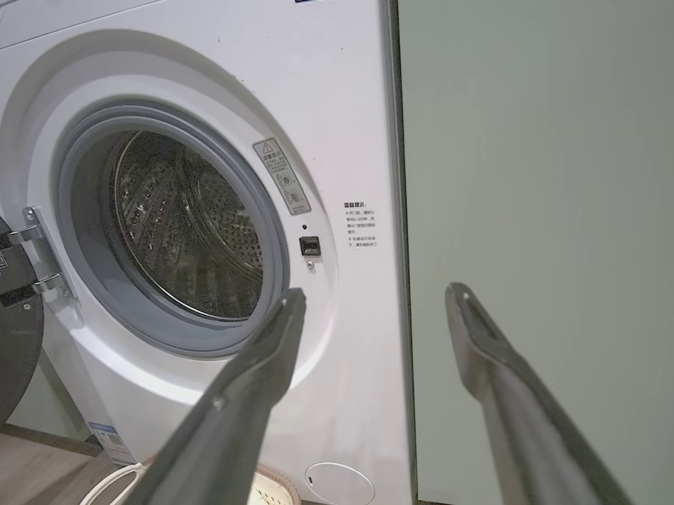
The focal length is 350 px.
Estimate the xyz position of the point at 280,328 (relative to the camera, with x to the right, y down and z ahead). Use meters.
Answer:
(-0.014, 0.019, 0.090)

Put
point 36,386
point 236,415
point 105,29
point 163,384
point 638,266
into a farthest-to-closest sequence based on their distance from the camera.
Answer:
point 36,386 > point 163,384 > point 105,29 > point 638,266 > point 236,415

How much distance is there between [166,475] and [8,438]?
1204 millimetres

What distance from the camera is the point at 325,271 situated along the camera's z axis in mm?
383

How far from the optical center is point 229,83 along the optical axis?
1.058ft

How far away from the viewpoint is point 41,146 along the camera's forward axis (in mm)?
436

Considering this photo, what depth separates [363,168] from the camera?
1.010 feet

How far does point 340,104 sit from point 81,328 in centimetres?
52.3

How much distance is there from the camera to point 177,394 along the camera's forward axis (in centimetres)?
53.8

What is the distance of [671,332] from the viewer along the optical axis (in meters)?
0.282

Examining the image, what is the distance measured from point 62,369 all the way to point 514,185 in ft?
2.370

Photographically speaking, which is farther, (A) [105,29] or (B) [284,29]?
(A) [105,29]

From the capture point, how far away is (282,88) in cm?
30.3

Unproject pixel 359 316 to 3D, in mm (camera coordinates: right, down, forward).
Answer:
(24, 70, 373)

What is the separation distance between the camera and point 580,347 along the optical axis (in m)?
0.314

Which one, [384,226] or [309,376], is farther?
[309,376]

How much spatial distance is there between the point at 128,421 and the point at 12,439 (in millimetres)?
537

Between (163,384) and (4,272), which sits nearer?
(4,272)

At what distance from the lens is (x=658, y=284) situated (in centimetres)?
27.0

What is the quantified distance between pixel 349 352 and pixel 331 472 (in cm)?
22.9

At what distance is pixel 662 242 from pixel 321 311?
338 millimetres

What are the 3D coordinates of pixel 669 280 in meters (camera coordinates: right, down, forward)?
(0.293, 0.025, 0.266)

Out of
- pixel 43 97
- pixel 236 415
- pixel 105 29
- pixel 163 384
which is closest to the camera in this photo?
pixel 236 415
